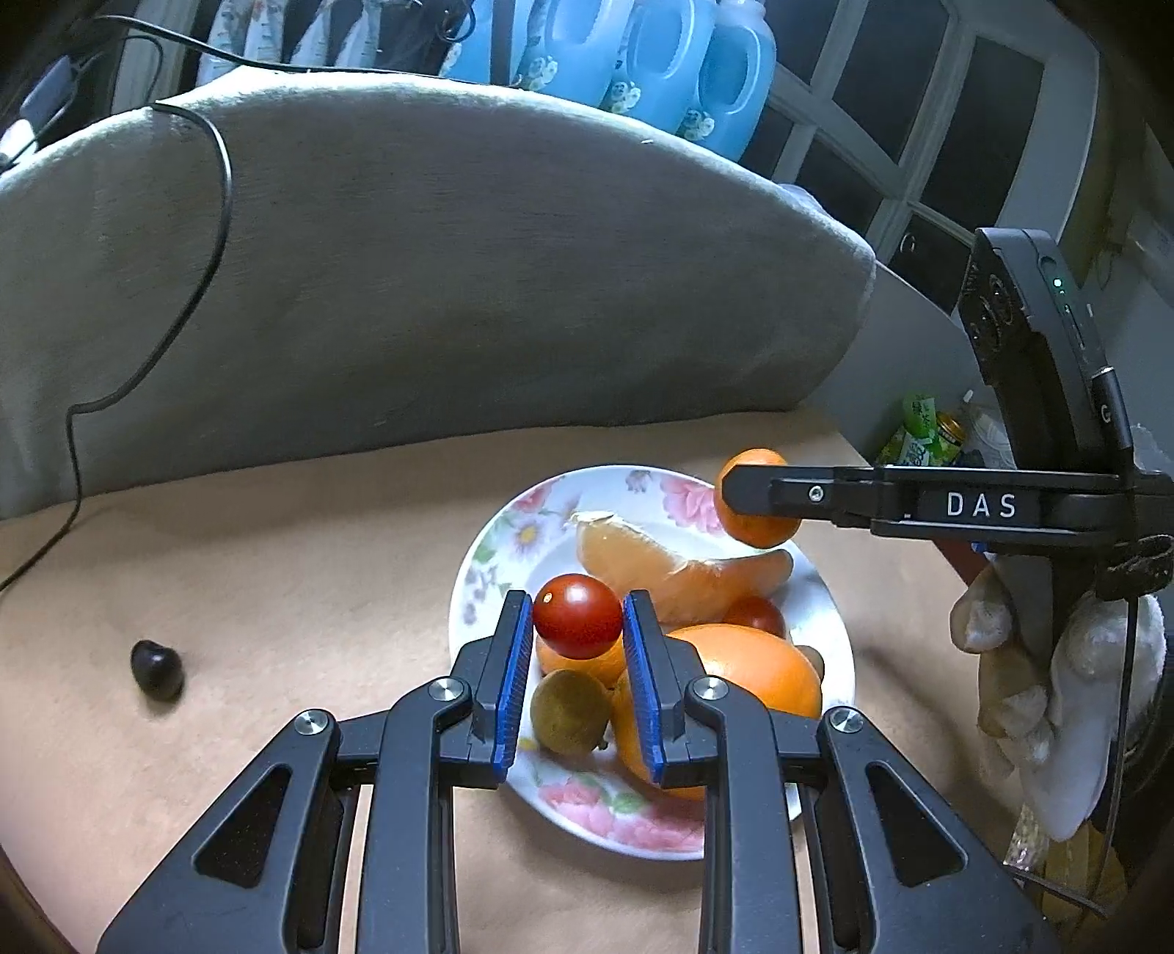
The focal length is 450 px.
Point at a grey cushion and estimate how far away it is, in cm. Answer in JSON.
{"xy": [446, 260], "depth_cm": 17.4}
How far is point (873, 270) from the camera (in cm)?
29.0
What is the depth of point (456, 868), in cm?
10.9
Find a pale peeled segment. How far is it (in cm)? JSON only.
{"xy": [690, 591], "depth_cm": 18.5}
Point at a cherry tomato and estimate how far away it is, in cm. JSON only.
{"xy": [577, 610], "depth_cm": 11.4}
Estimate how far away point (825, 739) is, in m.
0.063
